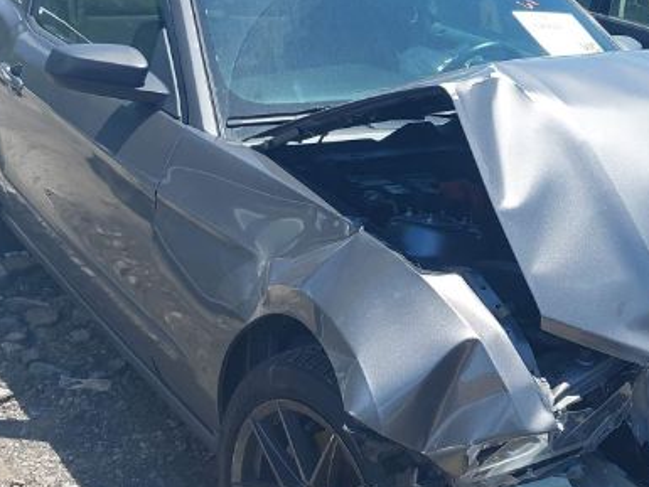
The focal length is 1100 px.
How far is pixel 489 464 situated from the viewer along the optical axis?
2100 millimetres

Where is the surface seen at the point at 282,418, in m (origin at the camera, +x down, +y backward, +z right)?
(0.41, -2.58, -0.09)

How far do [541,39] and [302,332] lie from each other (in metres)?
1.68

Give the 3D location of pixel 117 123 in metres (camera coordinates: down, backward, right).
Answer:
(-0.36, -3.45, -0.62)

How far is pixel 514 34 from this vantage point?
147 inches

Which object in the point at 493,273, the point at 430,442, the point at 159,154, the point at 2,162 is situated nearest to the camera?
the point at 430,442

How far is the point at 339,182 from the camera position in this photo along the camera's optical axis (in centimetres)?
298

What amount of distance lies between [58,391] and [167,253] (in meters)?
1.23

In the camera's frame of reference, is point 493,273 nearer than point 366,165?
Yes

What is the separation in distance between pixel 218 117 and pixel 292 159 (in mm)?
304

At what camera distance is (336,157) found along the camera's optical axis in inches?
123

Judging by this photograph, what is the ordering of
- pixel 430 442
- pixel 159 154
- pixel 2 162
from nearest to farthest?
pixel 430 442 → pixel 159 154 → pixel 2 162

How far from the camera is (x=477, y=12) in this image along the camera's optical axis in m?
3.71

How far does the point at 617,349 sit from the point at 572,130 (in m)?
0.50

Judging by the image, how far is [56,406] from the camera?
4.00 meters

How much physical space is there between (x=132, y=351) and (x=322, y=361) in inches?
47.6

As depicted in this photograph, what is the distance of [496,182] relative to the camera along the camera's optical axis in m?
2.26

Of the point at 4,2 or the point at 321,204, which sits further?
the point at 4,2

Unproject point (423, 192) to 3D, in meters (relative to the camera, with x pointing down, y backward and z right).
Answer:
(-0.14, -3.13, 0.28)

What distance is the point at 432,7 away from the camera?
3.65 metres

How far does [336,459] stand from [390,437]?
352 millimetres

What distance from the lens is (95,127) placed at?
3579mm
